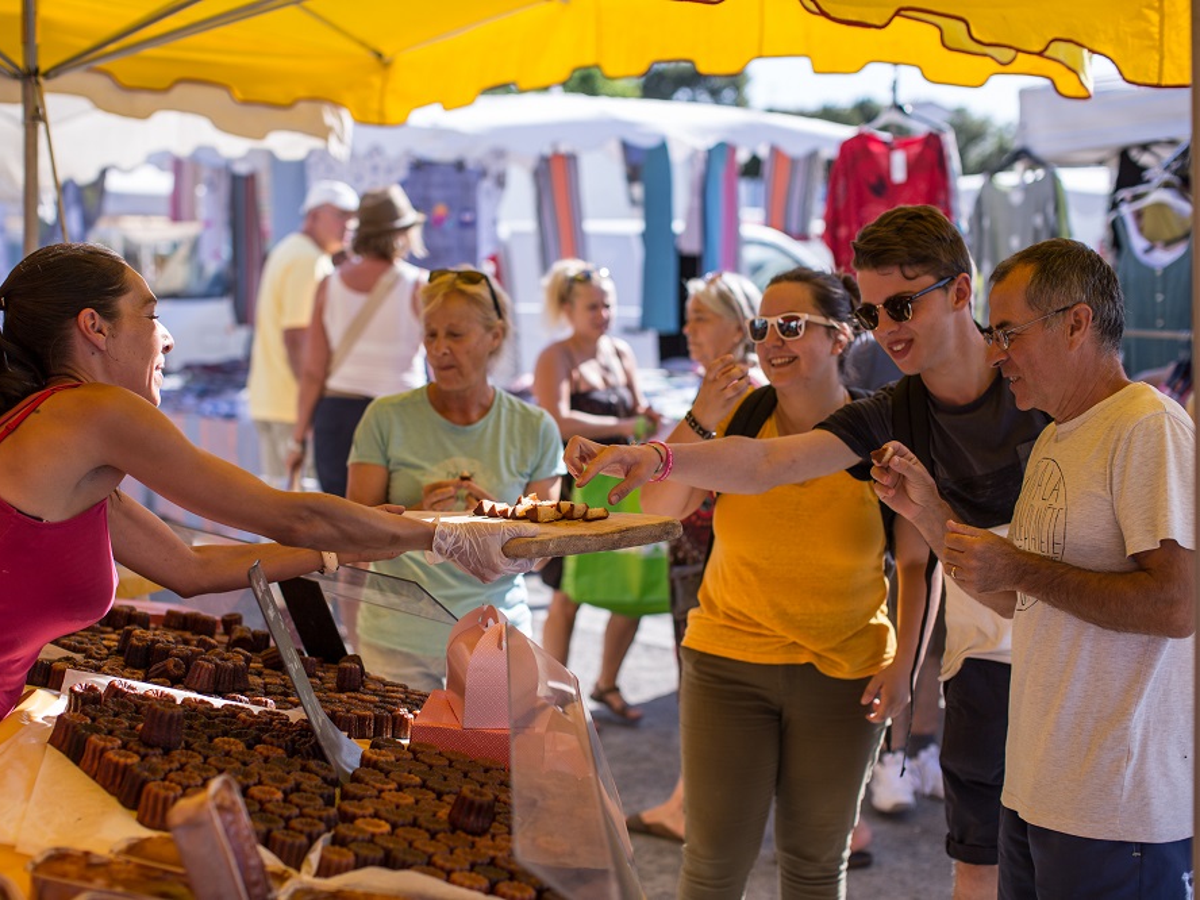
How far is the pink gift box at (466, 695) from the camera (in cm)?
229.3
